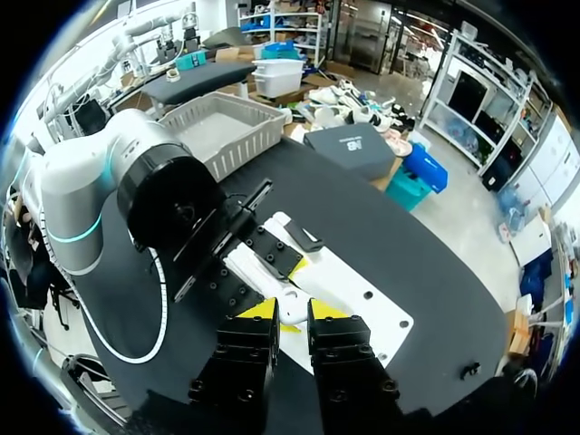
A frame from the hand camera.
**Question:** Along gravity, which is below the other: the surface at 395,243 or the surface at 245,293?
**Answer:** The surface at 395,243.

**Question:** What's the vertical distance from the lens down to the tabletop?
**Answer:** 28.2 centimetres.

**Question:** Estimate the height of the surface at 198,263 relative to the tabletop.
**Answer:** 14.6 centimetres.

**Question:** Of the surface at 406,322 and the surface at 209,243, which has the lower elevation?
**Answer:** The surface at 406,322.

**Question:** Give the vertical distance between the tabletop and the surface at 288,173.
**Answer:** 0.0 centimetres.

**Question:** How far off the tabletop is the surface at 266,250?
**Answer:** 14.8 centimetres.

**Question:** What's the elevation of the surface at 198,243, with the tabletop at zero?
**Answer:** 15.0 centimetres.

